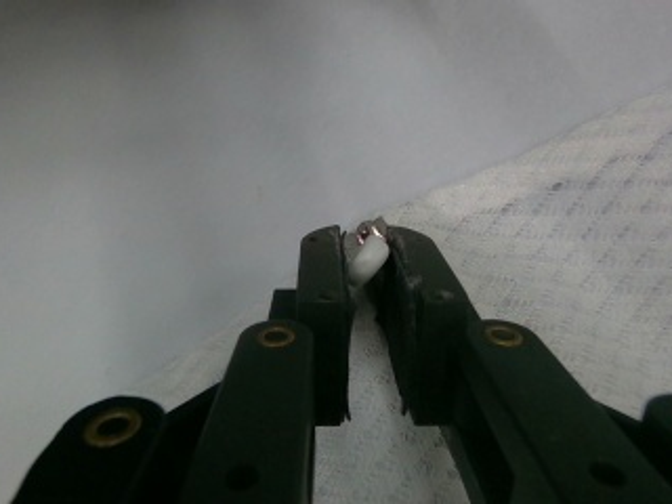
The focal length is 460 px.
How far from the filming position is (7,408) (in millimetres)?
127

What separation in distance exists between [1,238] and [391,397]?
13.4 centimetres

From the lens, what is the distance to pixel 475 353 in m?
0.07

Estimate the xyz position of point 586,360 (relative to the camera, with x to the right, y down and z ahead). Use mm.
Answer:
(56, 24, 101)

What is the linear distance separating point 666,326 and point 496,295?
0.04 m

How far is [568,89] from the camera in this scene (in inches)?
4.91

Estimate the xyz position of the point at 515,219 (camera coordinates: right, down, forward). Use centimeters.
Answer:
(4.5, -0.8, 11.5)

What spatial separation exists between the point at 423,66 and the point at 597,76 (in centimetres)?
4.8

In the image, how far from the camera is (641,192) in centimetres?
11.1

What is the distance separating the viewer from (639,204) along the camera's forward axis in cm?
11.0

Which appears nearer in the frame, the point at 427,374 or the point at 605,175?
the point at 427,374

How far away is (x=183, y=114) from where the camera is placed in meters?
0.15

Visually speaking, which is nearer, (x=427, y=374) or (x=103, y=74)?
(x=427, y=374)

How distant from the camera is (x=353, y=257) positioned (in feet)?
0.31

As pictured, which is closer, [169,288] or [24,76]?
[169,288]

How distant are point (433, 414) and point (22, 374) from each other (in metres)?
0.12

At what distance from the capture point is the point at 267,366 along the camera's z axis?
0.204 ft
